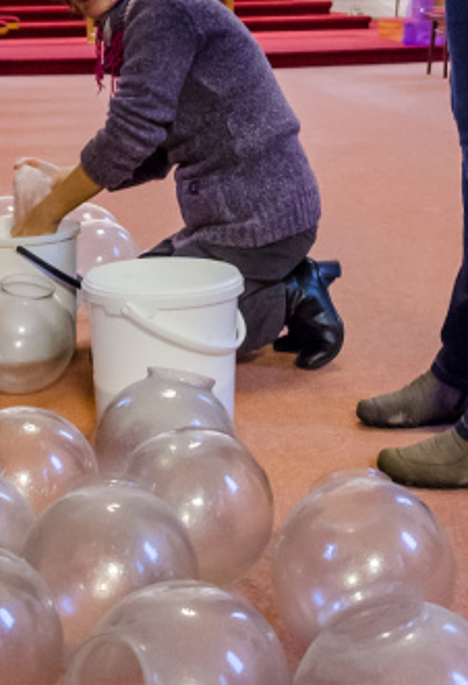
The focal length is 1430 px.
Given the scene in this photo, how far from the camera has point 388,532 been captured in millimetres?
1416

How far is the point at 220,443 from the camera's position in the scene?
5.17 ft

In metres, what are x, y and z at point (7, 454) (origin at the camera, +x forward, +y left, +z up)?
(1.66, 0.26, -0.13)

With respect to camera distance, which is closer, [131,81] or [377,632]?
[377,632]

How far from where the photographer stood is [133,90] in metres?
2.34

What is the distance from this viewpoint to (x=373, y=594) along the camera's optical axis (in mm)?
1395

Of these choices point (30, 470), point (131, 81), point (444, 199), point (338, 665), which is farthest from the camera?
point (444, 199)

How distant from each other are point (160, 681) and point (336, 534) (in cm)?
36

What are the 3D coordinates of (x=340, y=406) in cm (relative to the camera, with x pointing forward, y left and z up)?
(237, -17, -10)

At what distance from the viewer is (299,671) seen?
118cm

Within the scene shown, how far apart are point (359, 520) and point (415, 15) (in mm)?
9193

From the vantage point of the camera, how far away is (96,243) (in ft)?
9.08

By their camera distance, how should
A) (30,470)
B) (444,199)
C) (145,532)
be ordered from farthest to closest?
(444,199) → (30,470) → (145,532)

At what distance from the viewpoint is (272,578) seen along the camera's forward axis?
4.88 ft

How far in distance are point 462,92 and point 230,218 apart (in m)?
0.68

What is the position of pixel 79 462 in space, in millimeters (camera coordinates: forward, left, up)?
(1708, 182, -139)

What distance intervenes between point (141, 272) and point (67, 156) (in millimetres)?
3153

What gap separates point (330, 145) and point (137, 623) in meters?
4.62

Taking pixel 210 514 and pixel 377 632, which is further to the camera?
pixel 210 514

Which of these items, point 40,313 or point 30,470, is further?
point 40,313

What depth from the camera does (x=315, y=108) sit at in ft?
22.8

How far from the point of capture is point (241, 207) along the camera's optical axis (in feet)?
8.10

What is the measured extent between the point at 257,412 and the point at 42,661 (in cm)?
113
